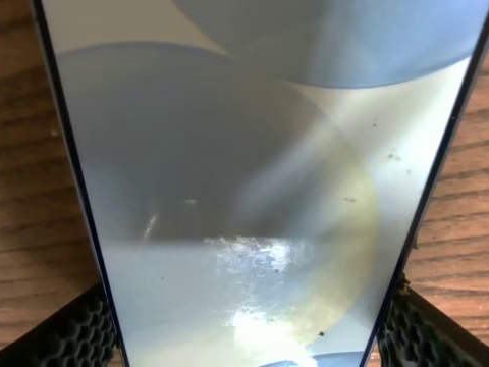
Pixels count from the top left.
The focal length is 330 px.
**I need the offset from my fingertips to the phone along my own left/right, up/down and forward/back axes. Answer in a sentence.**
In the end effector's own frame, reaching the phone takes a move of 0.006 meters right, 0.056 meters up and 0.008 meters back.

